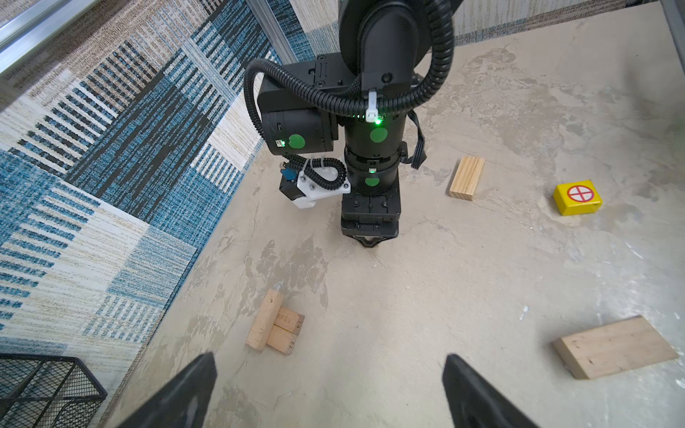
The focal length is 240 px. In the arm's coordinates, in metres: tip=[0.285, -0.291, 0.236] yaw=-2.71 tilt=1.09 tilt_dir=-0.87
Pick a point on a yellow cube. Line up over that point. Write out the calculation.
Yellow cube: at (576, 197)
Spot straight below the gripper: (421, 358)
Offset right in the picture ≈ 0.193 m
Offset up in the picture ≈ 0.136 m
Picture right, in the arm's axes = (cos(yaw), sin(yaw)) = (cos(-2.71), sin(-2.71)) = (-0.908, -0.418)
Picture up, in the arm's axes = (-sin(yaw), cos(yaw)) = (0.418, -0.908)
Move = offset right × picture right + offset up × picture up = 0.193 × (-0.908, -0.418) + 0.136 × (0.418, -0.908) = (-0.118, -0.204) m
New position = tip + move = (0.285, -0.291) + (-0.118, -0.204) = (0.167, -0.495) m
Length of the move = √((-0.118)² + (-0.204)²) = 0.236 m
Lined up before moving (within 0.02 m)? 0.236 ≥ 0.02, so no
